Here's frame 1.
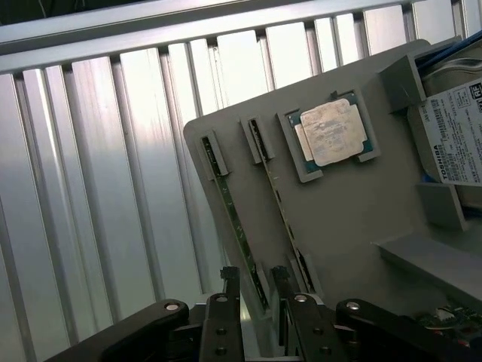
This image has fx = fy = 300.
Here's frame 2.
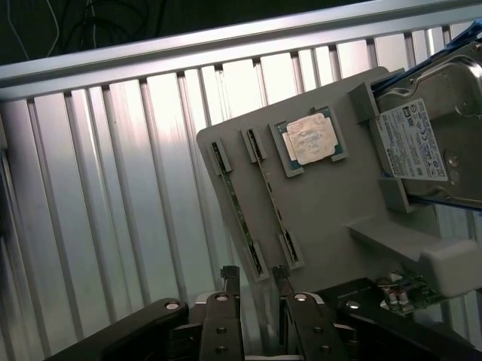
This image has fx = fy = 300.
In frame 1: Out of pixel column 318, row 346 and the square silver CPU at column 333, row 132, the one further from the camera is the square silver CPU at column 333, row 132.
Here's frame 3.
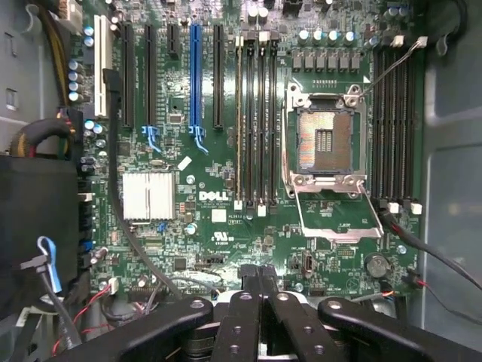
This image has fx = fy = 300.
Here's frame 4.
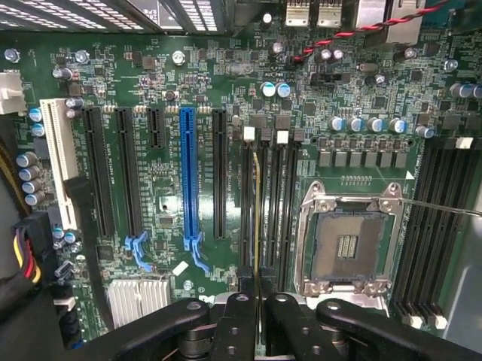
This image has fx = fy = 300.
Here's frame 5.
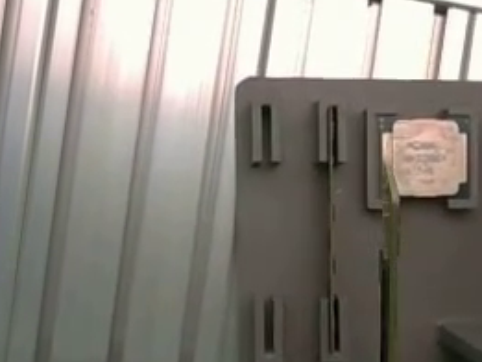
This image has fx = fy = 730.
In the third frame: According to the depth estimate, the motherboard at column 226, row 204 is 27.3 cm from the camera.
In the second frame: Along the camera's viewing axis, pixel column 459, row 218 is 31.7 cm out.
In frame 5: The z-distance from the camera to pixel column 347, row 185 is 41.7 cm.
